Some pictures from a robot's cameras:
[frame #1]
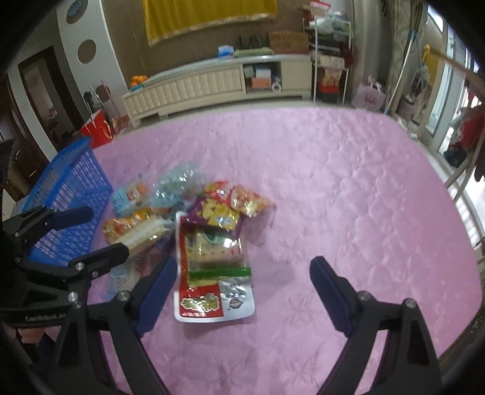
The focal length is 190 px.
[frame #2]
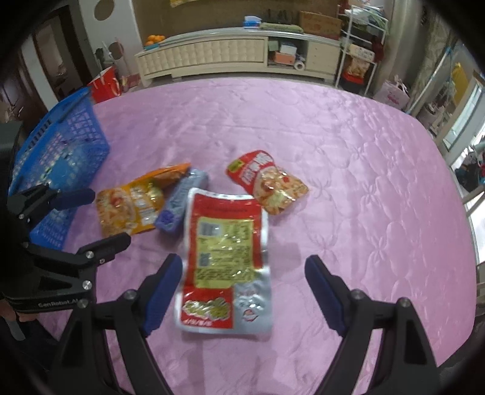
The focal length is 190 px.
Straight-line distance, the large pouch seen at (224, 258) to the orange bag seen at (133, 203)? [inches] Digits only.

4.7

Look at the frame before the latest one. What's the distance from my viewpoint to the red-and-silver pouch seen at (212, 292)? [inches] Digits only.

7.2

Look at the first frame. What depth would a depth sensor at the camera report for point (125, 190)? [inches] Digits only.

10.1

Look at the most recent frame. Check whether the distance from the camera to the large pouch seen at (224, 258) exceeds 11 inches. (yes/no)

no

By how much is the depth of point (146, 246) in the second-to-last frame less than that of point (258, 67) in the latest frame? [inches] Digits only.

37.4

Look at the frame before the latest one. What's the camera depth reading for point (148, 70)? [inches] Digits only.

51.0

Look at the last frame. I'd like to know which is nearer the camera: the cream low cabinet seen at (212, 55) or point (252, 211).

point (252, 211)

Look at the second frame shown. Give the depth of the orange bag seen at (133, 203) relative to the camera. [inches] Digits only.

7.2

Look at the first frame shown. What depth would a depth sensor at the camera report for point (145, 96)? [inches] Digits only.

48.9

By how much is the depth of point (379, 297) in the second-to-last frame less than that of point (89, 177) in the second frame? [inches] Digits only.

2.6

